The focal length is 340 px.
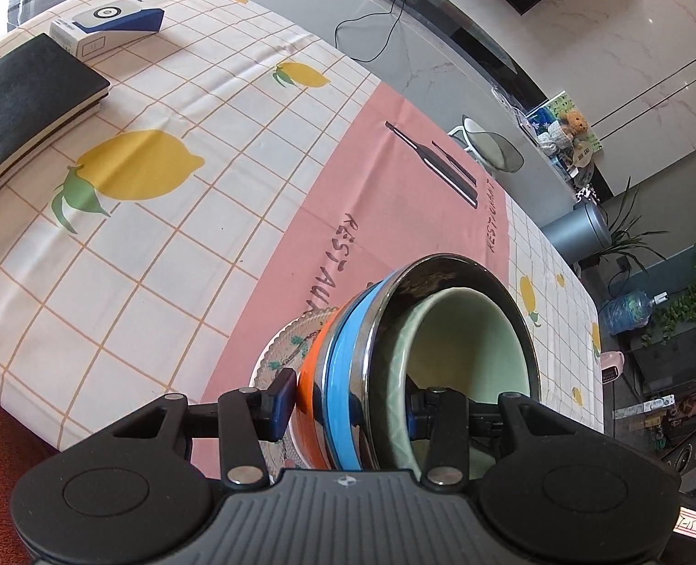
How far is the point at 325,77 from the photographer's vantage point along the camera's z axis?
0.374m

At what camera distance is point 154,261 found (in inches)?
7.60

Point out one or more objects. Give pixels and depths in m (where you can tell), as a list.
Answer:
- white box [85,37]
- table [116,282]: 0.174 m
- white checked cloth [171,245]: 0.203 m
- black book [25,110]

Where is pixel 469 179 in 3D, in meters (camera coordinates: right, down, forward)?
(0.179, -0.153, 0.470)

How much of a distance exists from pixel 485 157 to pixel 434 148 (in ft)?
2.830

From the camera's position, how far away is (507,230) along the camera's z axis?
48.2 cm

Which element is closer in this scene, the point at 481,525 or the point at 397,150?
the point at 481,525

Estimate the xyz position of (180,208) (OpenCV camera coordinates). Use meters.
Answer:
(-0.117, -0.053, 0.215)

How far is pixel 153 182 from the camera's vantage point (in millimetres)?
209

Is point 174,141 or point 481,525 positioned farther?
point 174,141

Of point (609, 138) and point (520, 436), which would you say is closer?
point (520, 436)

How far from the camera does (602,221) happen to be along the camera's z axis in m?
1.240

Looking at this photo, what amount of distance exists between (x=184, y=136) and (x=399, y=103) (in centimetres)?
33.0

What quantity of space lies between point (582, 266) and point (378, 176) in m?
1.836

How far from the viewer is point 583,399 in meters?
0.467

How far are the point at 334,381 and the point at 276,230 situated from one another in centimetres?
16.6

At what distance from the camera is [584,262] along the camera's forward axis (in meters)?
1.609

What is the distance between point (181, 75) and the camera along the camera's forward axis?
10.08 inches
